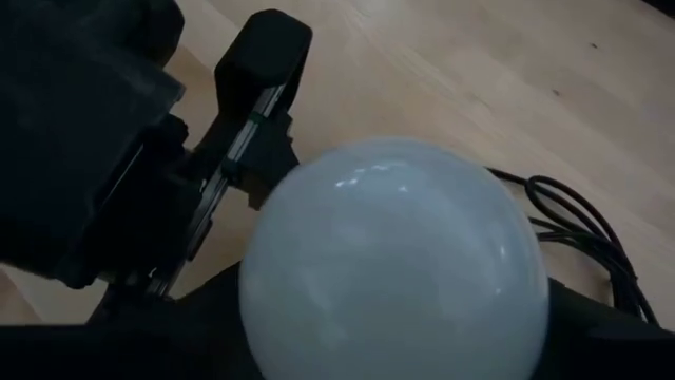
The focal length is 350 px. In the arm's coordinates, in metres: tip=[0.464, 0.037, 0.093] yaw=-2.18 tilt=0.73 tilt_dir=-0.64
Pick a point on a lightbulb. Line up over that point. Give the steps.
Lightbulb: at (392, 265)
Going straight down, the gripper lands at: (372, 250)
Error right in the picture ≈ -0.003 m
Error up in the picture ≈ -0.012 m
Picture right, in the arm's axes = (cos(yaw), sin(yaw)) = (cos(-2.18), sin(-2.18)) = (-0.572, -0.820)
Picture up, in the arm's axes = (-sin(yaw), cos(yaw)) = (0.820, -0.572)
Move = error right × picture right + error up × picture up = -0.003 × (-0.572, -0.820) + (-0.012) × (0.820, -0.572) = (-0.008, 0.009) m
Goal = tip + move = (0.464, 0.037) + (-0.008, 0.009) = (0.456, 0.046) m
Length of the move = √((-0.008)² + 0.009²) = 0.012 m
Lined up already (within 0.02 m)? 0.012 < 0.02, so yes
